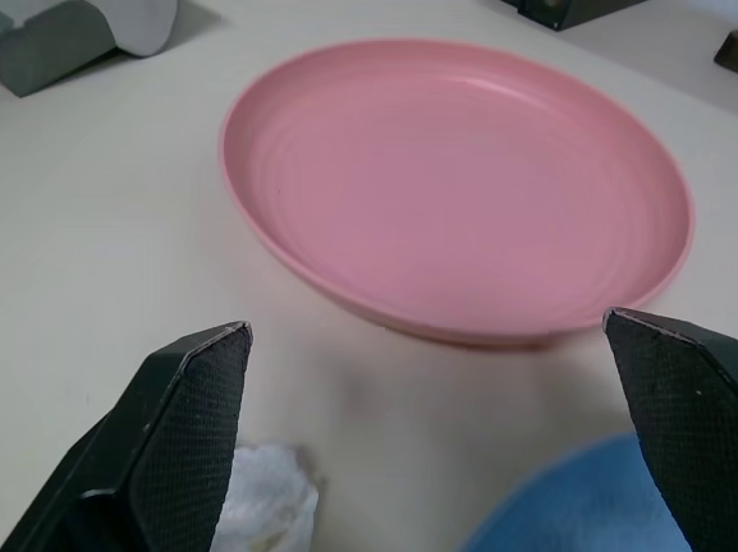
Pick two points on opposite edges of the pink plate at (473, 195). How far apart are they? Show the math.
Actual span ≈ 19.2 cm
Endpoints: (221, 142), (690, 242)
Span in the image = √((690 − 221)² + (242 − 142)²) = 480 px
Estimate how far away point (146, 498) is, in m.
0.06
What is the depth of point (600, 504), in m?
0.13
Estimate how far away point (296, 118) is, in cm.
24.4
